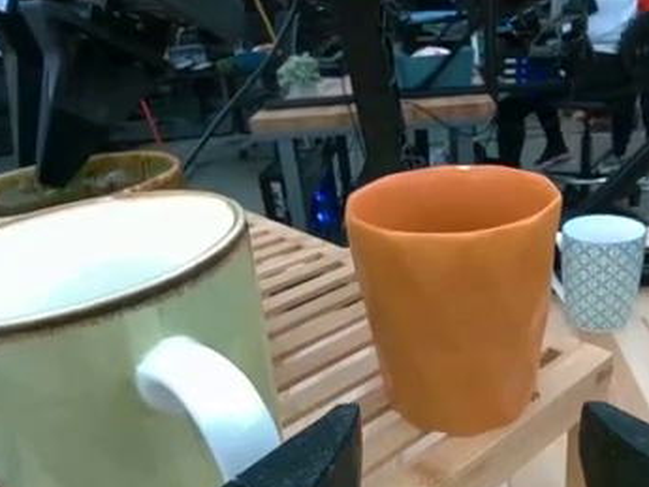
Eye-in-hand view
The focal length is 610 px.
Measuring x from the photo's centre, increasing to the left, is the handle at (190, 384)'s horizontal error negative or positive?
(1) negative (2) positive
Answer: 2
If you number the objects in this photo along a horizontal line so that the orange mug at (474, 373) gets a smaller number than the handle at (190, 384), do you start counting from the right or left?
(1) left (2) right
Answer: 2
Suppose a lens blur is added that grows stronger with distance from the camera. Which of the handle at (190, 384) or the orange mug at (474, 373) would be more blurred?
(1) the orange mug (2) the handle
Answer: 1
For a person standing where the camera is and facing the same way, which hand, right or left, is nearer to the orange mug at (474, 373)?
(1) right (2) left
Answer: 1
